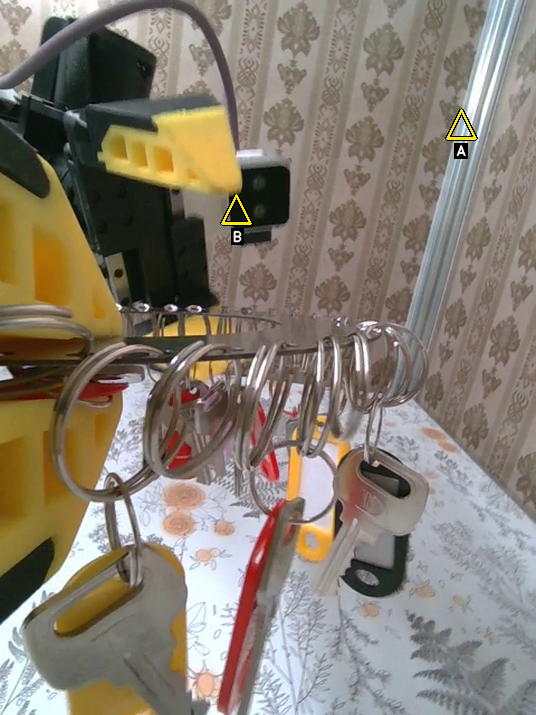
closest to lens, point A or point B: Point B.
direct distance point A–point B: 656 mm.
